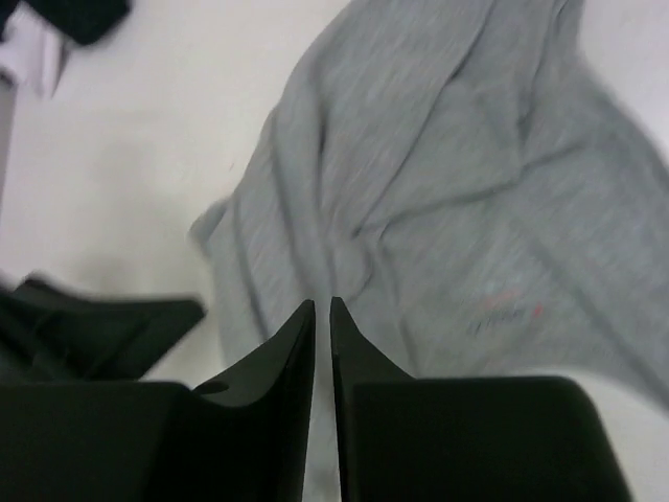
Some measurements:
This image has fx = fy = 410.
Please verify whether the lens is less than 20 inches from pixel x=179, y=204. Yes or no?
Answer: yes
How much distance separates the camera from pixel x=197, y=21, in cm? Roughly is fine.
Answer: ~34 centimeters
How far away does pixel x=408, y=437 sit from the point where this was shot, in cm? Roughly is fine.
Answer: ~3 centimeters
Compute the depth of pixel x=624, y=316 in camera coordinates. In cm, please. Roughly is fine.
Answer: ~19 centimeters
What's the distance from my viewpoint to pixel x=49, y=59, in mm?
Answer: ~437 millimeters
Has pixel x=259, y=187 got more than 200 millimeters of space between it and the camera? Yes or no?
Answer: yes
